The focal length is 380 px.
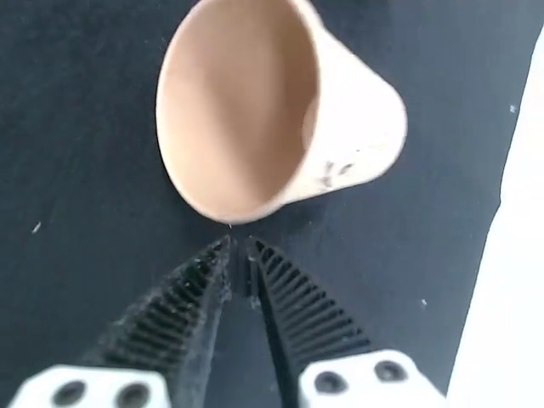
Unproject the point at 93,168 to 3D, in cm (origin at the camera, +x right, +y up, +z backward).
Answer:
(-6.1, 1.1, -13.6)

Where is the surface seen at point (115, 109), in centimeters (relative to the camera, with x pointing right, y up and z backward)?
(-5.4, 3.2, -13.8)

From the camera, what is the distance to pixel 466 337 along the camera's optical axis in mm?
371

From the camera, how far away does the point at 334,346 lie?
90 millimetres

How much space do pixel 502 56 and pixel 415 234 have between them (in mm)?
185

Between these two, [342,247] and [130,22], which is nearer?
[130,22]

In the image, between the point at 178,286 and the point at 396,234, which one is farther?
the point at 396,234

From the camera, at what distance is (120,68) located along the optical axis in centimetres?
13.8

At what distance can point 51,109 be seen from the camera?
0.124 metres

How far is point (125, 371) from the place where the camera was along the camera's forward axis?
0.079 meters

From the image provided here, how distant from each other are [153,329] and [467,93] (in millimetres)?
309

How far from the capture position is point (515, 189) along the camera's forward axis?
0.387m

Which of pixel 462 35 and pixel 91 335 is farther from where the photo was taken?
pixel 462 35

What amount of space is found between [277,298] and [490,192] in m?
0.338

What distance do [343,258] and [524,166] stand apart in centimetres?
26.8

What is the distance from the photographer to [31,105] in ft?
0.395

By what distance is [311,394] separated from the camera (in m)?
0.075

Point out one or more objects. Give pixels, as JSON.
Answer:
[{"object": "white strip", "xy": [518, 255]}]
